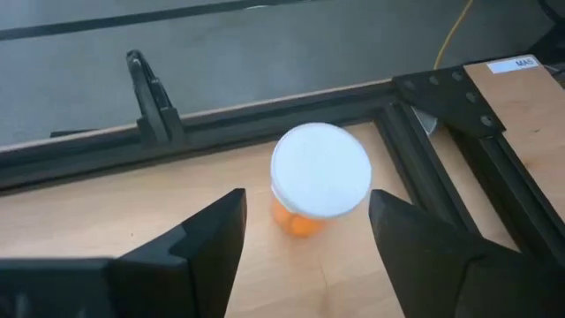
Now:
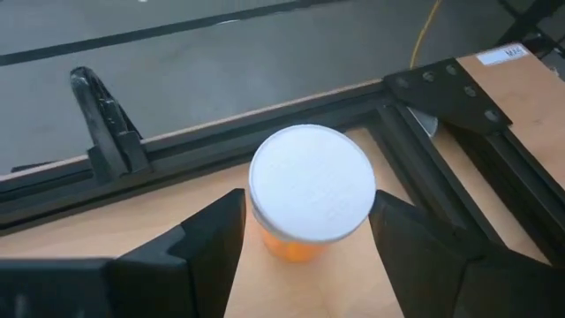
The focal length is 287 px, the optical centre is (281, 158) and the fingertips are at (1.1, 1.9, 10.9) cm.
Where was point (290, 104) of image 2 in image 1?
[309, 95]
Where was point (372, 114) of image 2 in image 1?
[380, 110]
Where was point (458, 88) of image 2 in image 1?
[460, 93]
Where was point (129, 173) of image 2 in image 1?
[169, 142]
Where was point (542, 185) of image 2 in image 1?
[523, 188]
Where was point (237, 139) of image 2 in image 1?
[263, 121]
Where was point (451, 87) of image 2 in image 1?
[454, 92]
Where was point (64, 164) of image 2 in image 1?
[118, 130]
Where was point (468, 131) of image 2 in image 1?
[464, 133]
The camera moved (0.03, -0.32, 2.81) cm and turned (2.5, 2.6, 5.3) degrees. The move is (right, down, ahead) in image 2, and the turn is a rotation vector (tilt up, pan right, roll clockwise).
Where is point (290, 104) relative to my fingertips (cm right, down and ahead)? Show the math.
In image 1: (309, 95)
Lens distortion: small
With the camera's turn undone = (309, 95) rotated by (-2.5, -2.6, -5.3) degrees = (290, 106)
Shift in y = 106 − 104 = 2 px, too small to triangulate
Estimated depth ≈ 17.6 cm
Right of the camera = (x − centre x) × depth ÷ focal length = (290 − 281) × 17.6 ÷ 287 = 0.6 cm
Down from the camera = (y − centre y) × depth ÷ focal length = (104 − 158) × 17.6 ÷ 287 = -3.3 cm
Offset = (right, down, depth) − fingertips = (0.6, -3.3, 17.6) − (1.1, 1.9, 10.9) = (-0.5, -5.2, 6.7) cm
Between the fingers? no
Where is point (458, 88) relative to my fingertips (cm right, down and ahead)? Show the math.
In image 1: (460, 93)
Lens distortion: small
With the camera's turn undone = (460, 93) rotated by (-2.5, -2.6, -5.3) degrees = (435, 93)
Shift in x = 435 − 458 = -23 px
Pixels from centre = 435 − 281 = 154 px
Depth = (focal length × move right − pixels from centre × move ahead) ÷ shift = (287 × 0.03 − 154 × 2.81) ÷ (-23) = (8.61 − 432.74) ÷ (-23) = -424.13 ÷ (-23) = 18.4 cm
Right of the camera ≈ 11.5 cm
Down from the camera ≈ -4.5 cm
Offset = (right, down, depth) − fingertips = (11.5, -4.5, 18.4) − (1.1, 1.9, 10.9) = (10.4, -6.4, 7.5) cm
Between the fingers? no
